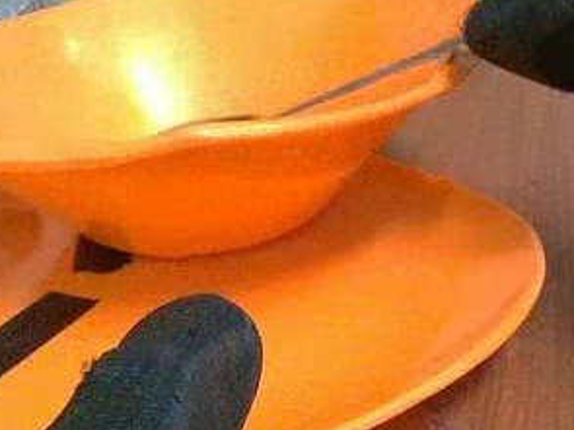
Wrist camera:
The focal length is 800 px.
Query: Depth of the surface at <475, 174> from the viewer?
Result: It's about 31.3 cm away.
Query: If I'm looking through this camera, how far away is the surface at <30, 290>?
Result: I'd estimate 24.0 cm.
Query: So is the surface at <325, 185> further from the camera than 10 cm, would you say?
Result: yes
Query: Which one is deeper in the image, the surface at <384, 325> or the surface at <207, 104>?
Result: I'd go with the surface at <207, 104>.
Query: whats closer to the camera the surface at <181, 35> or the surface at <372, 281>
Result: That would be the surface at <372, 281>.
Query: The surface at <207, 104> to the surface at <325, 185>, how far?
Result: Approximately 10.5 cm.
